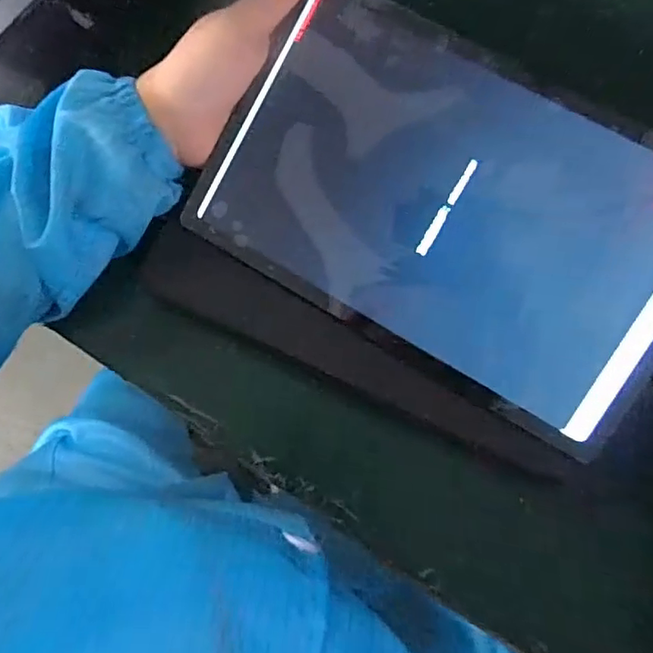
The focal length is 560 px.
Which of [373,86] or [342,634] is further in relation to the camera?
[373,86]

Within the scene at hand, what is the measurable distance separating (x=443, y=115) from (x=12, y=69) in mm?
242

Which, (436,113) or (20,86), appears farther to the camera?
(20,86)

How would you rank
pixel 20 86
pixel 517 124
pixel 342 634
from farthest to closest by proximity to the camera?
pixel 20 86, pixel 517 124, pixel 342 634

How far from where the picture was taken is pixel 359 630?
246mm

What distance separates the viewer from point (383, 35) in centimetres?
26.7

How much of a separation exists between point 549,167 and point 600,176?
2.4 cm

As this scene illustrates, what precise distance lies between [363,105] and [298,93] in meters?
0.034

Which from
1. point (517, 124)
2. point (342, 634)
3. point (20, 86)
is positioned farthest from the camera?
point (20, 86)

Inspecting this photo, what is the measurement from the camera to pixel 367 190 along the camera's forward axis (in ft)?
0.927

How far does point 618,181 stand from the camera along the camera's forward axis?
26.8 centimetres

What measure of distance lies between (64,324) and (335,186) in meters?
0.174

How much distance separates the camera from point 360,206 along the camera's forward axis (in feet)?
0.936

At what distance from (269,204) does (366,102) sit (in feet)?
0.238

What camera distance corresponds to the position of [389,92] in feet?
0.886

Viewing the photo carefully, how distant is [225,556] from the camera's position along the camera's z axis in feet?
0.806

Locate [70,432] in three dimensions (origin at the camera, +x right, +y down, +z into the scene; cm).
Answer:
(-23.7, 9.4, 52.8)

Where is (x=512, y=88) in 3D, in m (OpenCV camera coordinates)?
(0.088, -0.115, 0.261)

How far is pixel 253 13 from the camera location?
25.7 cm

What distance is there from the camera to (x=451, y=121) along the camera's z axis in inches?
10.54

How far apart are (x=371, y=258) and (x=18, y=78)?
9.00 inches

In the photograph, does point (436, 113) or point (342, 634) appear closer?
point (342, 634)

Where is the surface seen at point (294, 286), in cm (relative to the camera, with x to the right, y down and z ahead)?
(-1.7, -2.3, 29.8)
